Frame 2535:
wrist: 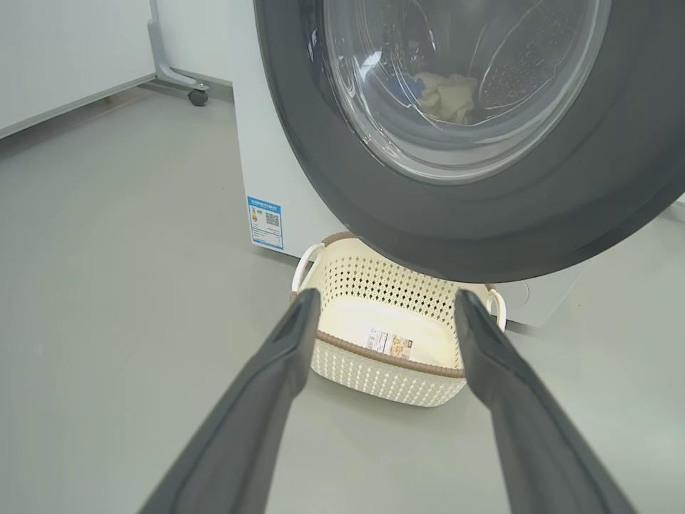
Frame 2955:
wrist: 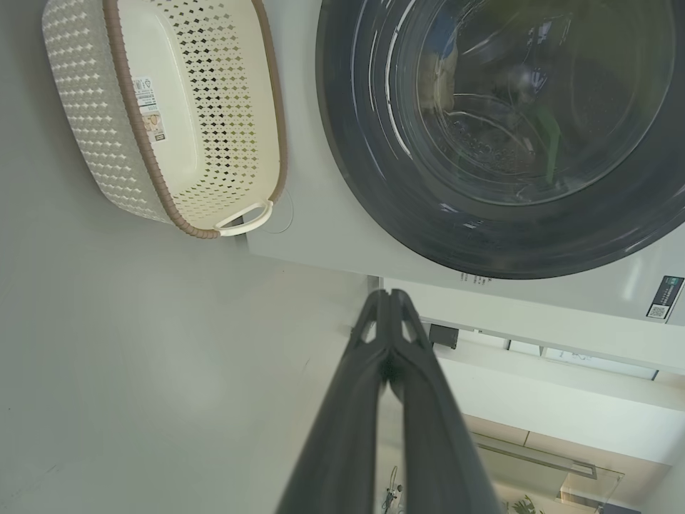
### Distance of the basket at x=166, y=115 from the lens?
517 millimeters.

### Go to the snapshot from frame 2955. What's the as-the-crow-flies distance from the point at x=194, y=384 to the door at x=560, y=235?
625 millimeters.

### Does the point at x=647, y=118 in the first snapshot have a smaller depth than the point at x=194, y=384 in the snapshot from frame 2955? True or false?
True.

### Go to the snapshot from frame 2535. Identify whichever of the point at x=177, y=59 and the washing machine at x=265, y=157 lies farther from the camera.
The point at x=177, y=59.

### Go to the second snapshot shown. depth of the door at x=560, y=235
410 millimeters.

